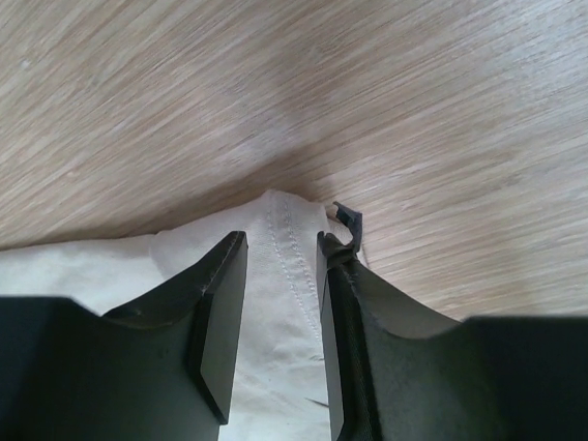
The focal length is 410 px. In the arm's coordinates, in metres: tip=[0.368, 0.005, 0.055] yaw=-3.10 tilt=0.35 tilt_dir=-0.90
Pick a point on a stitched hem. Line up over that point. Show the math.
Stitched hem: at (291, 255)
Spot straight below the gripper: (290, 211)
Error right in the picture ≈ 0.001 m
Error up in the picture ≈ -0.020 m
Picture right, in the arm's axes = (cos(yaw), sin(yaw)) = (cos(-3.10), sin(-3.10)) = (-0.999, -0.042)
Picture up, in the arm's axes = (-sin(yaw), cos(yaw)) = (0.042, -0.999)
Move = error right × picture right + error up × picture up = 0.001 × (-0.999, -0.042) + (-0.020) × (0.042, -0.999) = (-0.002, 0.020) m
New position = tip + move = (0.368, 0.005) + (-0.002, 0.020) = (0.366, 0.025) m
Length of the move = √((-0.002)² + 0.020²) = 0.02010 m
Lined up before moving (within 0.02 m)? 0.02010 ≥ 0.02, so no
